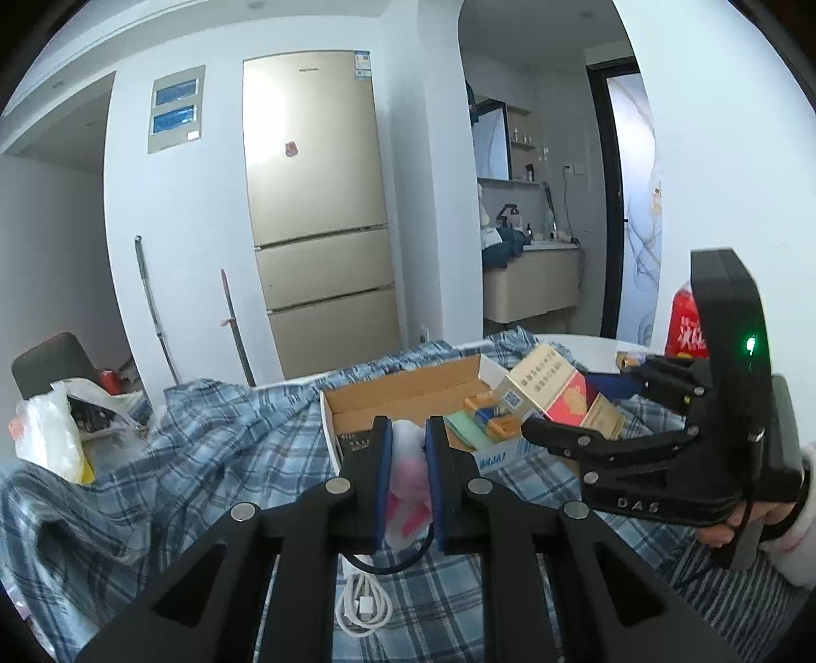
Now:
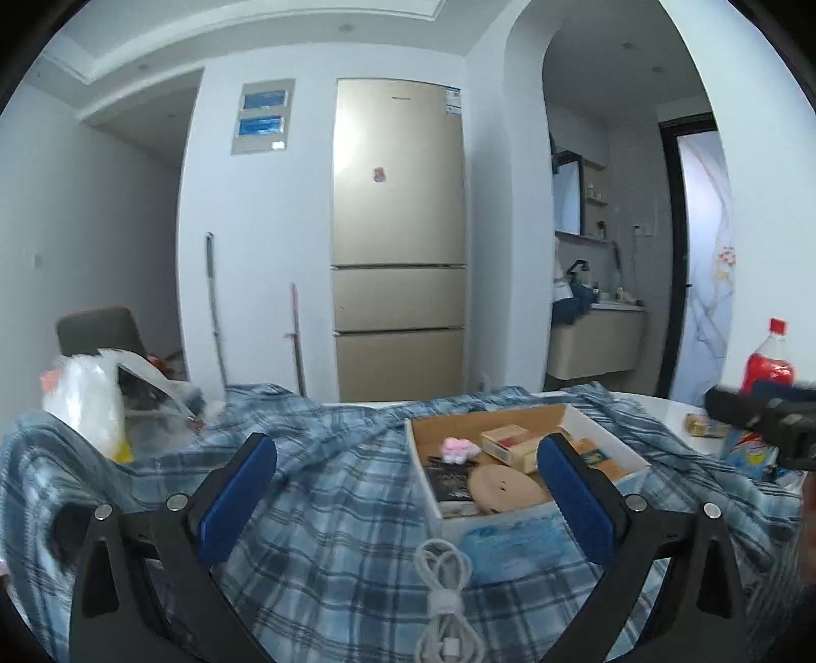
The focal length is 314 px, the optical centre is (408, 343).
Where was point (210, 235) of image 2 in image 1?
[139, 238]
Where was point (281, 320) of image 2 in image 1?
[217, 308]
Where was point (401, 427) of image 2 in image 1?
[319, 400]
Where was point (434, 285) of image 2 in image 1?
[359, 249]
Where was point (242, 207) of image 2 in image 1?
[165, 203]
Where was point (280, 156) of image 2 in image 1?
[195, 146]
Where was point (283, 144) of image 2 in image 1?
[198, 133]
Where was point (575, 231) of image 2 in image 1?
[503, 176]
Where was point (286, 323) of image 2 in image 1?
[223, 310]
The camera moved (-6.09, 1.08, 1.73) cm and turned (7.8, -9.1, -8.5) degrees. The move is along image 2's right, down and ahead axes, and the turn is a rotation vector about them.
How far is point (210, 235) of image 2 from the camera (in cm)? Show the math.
Match in image 1: (139, 238)
Lens distortion: too large to triangulate
Depth by eye ≈ 138.5 cm
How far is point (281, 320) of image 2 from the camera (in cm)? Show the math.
Match in image 1: (217, 308)
Lens distortion: too large to triangulate
Depth by eye ≈ 158.5 cm
